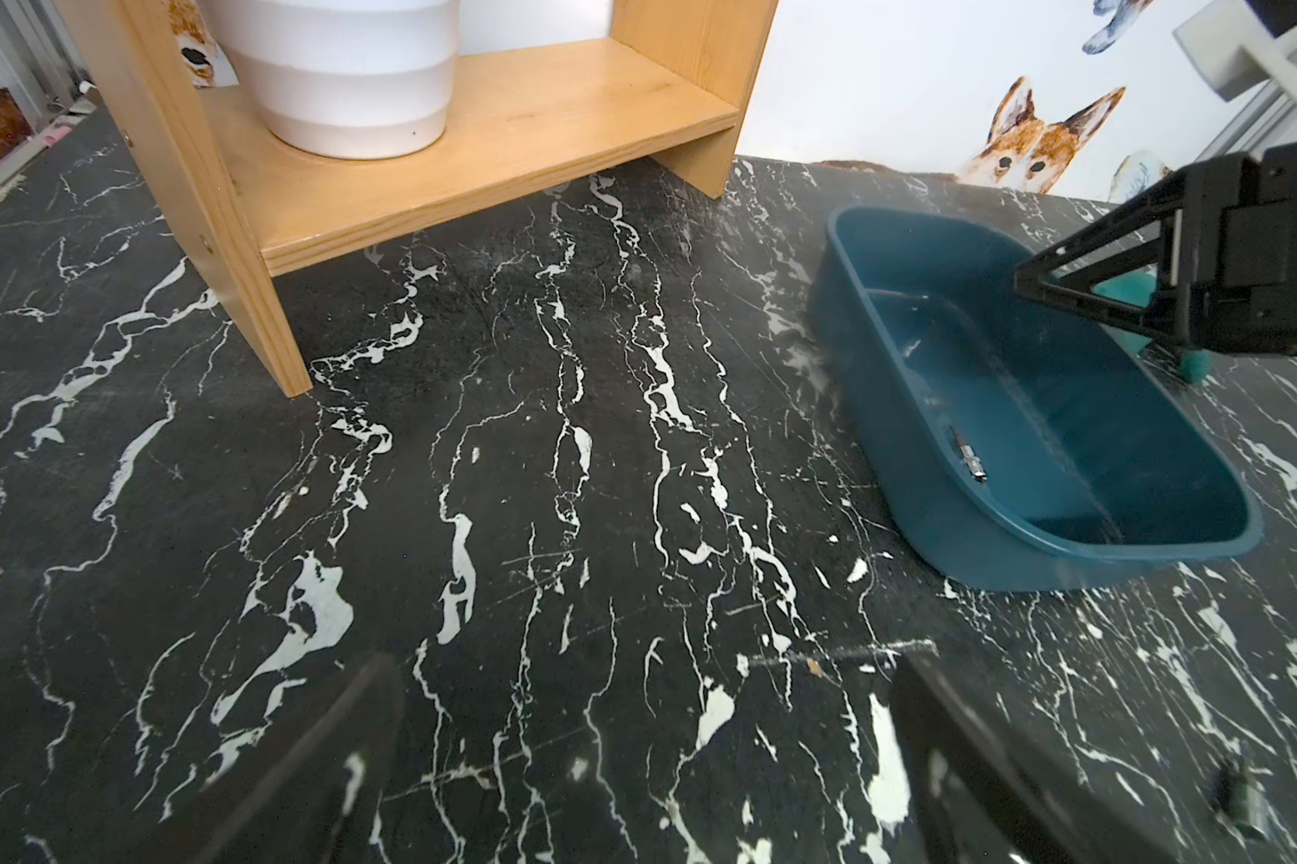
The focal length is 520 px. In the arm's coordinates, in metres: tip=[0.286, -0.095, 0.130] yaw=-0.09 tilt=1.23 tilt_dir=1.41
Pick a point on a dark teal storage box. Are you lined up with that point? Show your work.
Dark teal storage box: at (1010, 557)
Going straight down, the gripper lands at: (582, 790)
Offset right in the picture: about 0.173 m
Offset up in the picture: about 0.075 m
Picture right, in the arm's axes = (cos(yaw), sin(yaw)) = (cos(-0.09), sin(-0.09)) = (0.996, -0.090)
Picture up, in the arm's axes = (-sin(yaw), cos(yaw)) = (0.090, 0.996)
Move = offset right * picture right + offset up * picture up = 0.173 * (0.996, -0.090) + 0.075 * (0.090, 0.996) = (0.179, 0.059) m
Goal = tip + move = (0.286, -0.095) + (0.179, 0.059) = (0.465, -0.036) m
Length of the move = sqrt(0.179^2 + 0.059^2) = 0.188 m
Lined up (within 0.02 m)? 0.188 >= 0.02, so no
